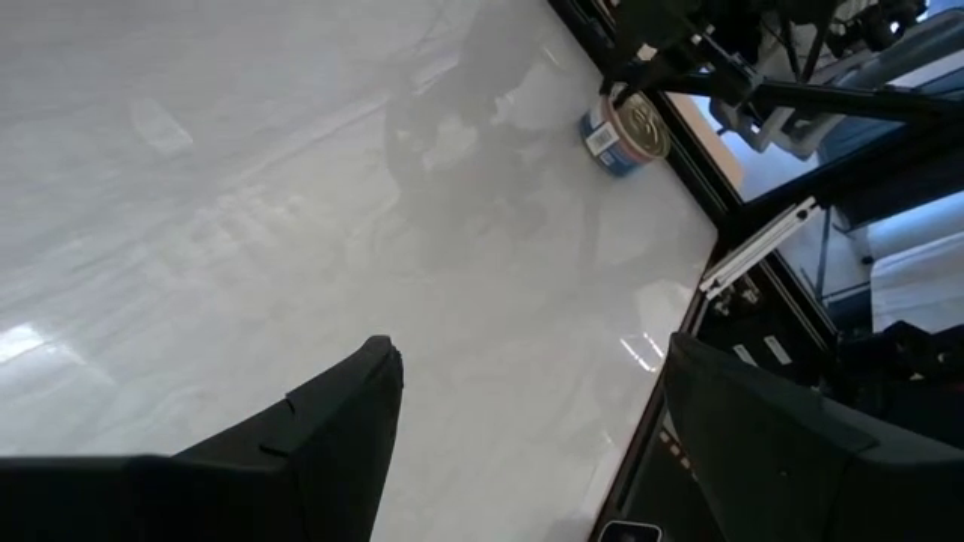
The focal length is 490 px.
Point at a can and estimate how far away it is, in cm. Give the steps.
Location: (624, 134)
Endpoints: (604, 96), (642, 165)
Apparent size = √((642 − 604)² + (165 − 96)²) = 79 px
True size ≈ 7.4 cm
Distance from the camera = focal length × true size / apparent size = 490 × 7.4 / 79 = 45.9 cm
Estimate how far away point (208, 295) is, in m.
0.233
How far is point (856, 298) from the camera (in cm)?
279.6
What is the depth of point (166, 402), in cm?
20.8
